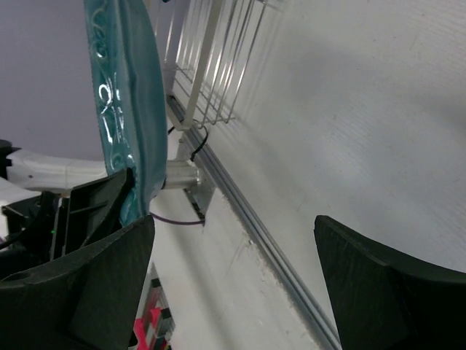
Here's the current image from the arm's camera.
Query: aim check on the teal plate at pixel 120,87, tolerance 44 millimetres
Result: no
Query: how far in front of the tool tip is the teal plate at pixel 120,87, along the approach
Report lengths in mm. Number only.
Result: 115
